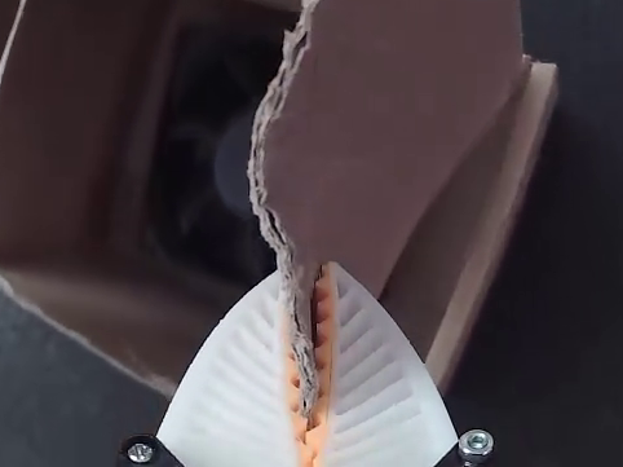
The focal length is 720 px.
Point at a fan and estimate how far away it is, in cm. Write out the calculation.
Pixel: (206, 228)
Endpoints: (211, 273), (218, 28)
Apparent size = √((218 − 211)² + (273 − 28)²) = 245 px
Actual size ≈ 9.6 cm
Depth = focal length × actual size ÷ apparent size = 720 × 9.6 ÷ 245 = 28.2 cm
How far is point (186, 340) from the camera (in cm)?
24.6
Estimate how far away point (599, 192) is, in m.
0.24
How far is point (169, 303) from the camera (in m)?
0.27
